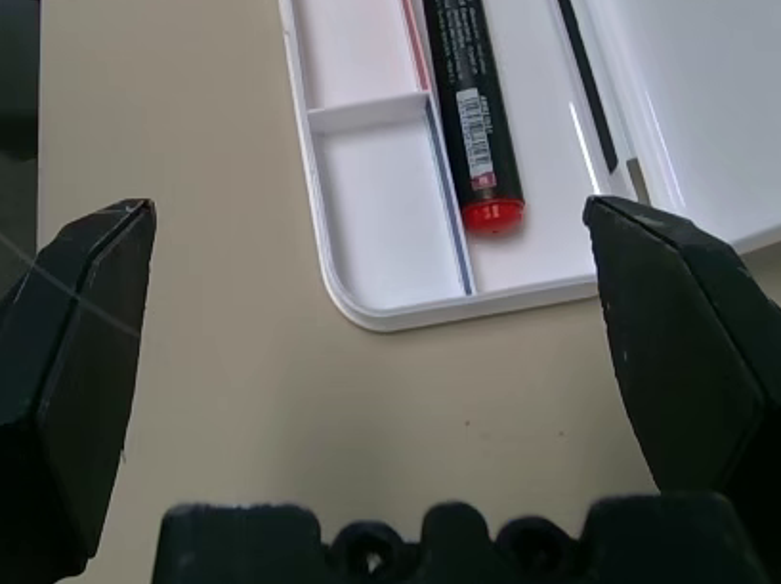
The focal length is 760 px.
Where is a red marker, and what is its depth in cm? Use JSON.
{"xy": [464, 41], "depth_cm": 22.0}
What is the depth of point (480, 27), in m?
0.222
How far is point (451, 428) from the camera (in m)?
0.200
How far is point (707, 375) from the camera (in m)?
0.086
